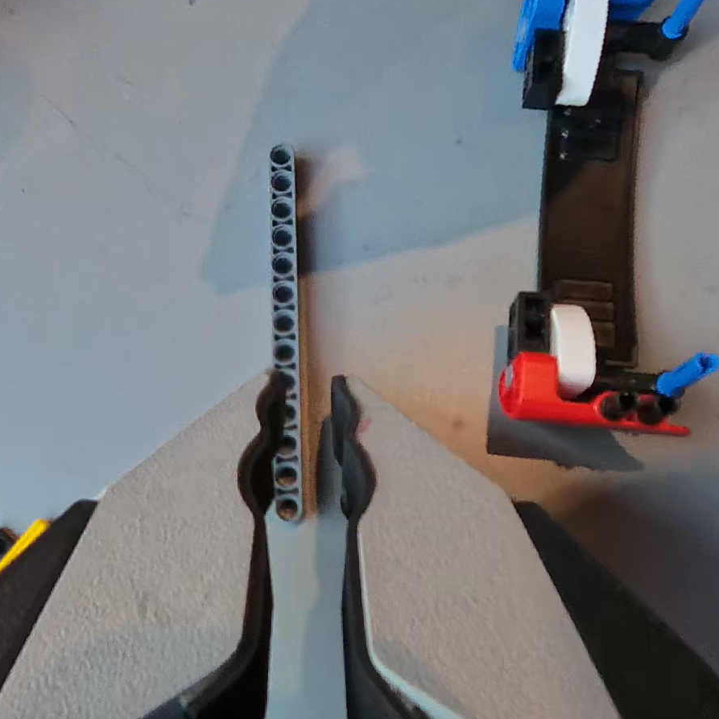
Need to know how much deeper point column 169, row 16 is than point column 667, row 332. 3.1 centimetres
How far back from point column 59, row 383 is point column 501, row 59 along the optical axis? 3.1 centimetres
In this photo, does point column 713, row 45 lie less than 11 centimetres from the point the shot was taken from? No
Estimate depth: point column 361, row 404. 11.8 centimetres
